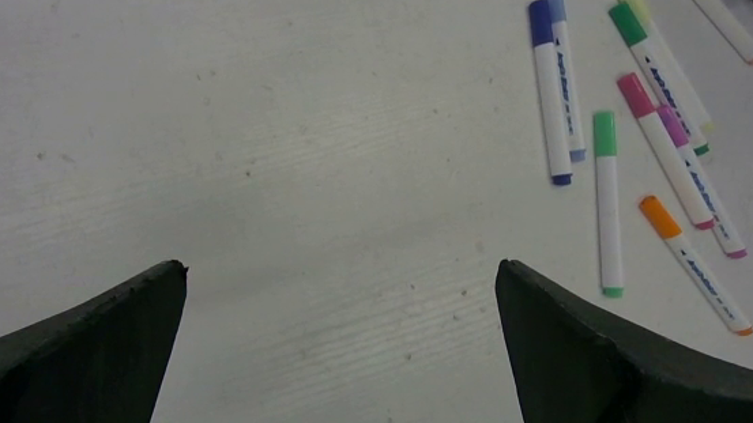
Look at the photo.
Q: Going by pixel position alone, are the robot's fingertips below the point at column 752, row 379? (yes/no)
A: No.
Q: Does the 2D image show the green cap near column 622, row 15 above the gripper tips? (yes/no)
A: Yes.
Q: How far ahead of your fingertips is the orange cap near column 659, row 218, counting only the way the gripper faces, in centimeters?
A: Roughly 13.9 centimeters ahead of the tips.
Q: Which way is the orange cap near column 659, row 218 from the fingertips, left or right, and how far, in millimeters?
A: Just about 202 millimeters to the right.
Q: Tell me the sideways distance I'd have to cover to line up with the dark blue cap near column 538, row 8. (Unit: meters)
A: Maybe 0.117 meters to the right.
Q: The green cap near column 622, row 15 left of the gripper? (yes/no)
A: no
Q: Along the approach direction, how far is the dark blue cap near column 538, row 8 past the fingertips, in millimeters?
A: About 235 millimeters, forward only.
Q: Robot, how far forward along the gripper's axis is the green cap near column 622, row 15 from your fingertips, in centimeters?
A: About 25.0 centimeters along the axis.
